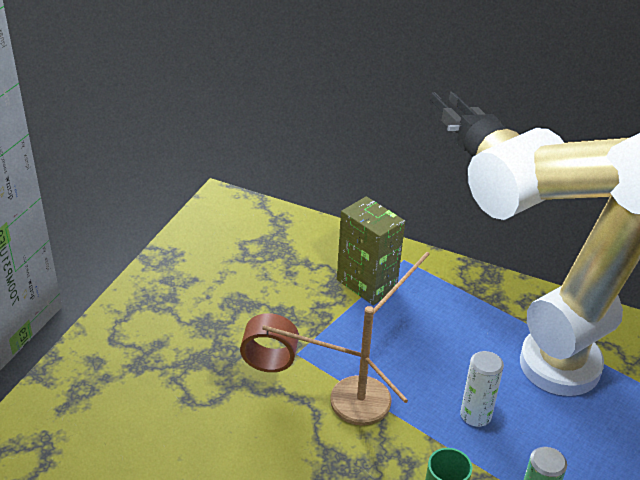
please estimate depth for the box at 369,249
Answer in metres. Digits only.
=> 1.72
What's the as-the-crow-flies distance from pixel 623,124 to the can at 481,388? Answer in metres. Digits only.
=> 2.28
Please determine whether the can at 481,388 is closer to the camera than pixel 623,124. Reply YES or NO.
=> YES
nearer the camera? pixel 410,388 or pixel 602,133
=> pixel 410,388
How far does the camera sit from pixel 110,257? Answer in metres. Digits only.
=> 2.84
